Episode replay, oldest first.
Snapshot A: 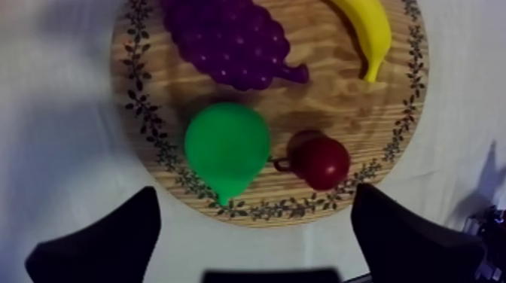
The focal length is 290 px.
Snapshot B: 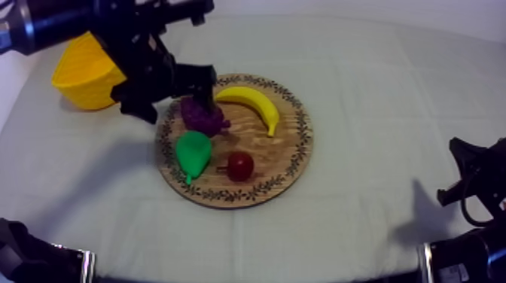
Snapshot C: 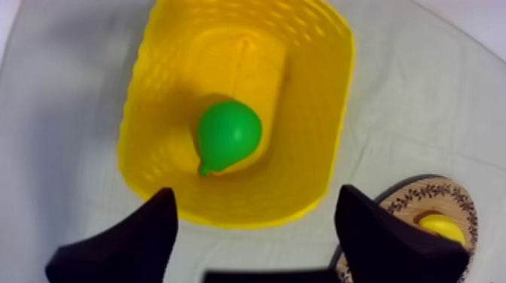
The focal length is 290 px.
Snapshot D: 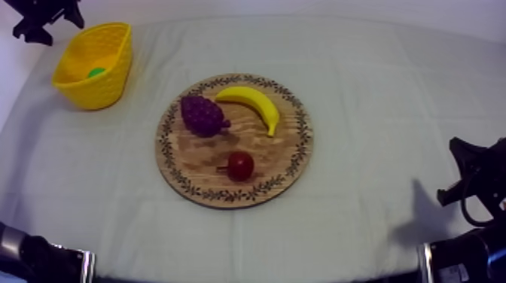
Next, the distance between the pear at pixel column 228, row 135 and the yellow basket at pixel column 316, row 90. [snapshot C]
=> 4.1 inches
